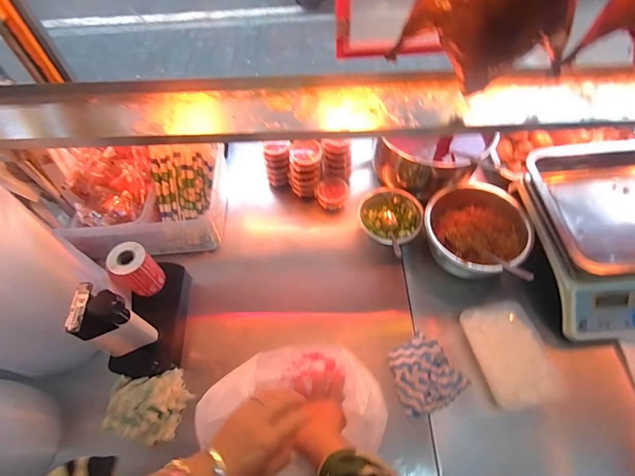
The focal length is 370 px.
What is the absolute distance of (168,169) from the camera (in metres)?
0.715

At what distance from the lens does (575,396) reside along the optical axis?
26.38 inches

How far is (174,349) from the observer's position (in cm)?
65.3

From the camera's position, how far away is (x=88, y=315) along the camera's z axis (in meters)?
0.511

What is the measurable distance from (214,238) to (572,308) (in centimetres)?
67.7

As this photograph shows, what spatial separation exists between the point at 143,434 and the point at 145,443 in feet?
0.049

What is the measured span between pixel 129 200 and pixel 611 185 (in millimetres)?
962

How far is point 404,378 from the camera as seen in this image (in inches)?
24.38

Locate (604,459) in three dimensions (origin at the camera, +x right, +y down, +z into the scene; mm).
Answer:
(479, 370, 618)

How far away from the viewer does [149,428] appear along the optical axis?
1.930ft

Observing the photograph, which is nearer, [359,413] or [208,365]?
[359,413]

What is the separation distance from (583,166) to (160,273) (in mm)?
868

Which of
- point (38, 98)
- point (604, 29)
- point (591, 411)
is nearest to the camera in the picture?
point (604, 29)

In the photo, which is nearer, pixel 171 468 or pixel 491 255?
pixel 171 468

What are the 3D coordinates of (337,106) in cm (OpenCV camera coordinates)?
(3.0, -19.5, 55.2)

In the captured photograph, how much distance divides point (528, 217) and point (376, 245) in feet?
1.020

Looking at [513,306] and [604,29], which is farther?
[513,306]

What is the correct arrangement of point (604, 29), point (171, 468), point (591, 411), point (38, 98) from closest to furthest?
point (171, 468)
point (604, 29)
point (38, 98)
point (591, 411)

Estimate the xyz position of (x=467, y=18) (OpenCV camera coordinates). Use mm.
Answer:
(161, -237, 399)

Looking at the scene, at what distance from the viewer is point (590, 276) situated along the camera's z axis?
0.626m

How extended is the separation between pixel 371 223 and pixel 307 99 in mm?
301

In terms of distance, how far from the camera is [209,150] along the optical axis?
2.323 ft

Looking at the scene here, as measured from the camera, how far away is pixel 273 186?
2.820ft
